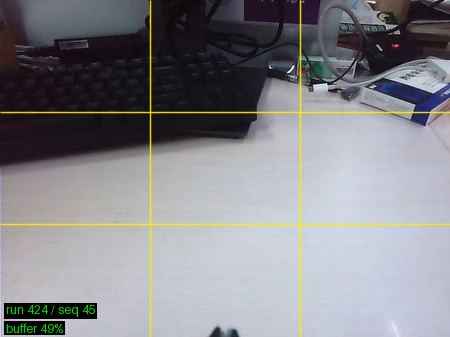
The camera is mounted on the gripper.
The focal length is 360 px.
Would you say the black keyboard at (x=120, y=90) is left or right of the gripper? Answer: Left.
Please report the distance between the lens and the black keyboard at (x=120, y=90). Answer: 38.8 cm.
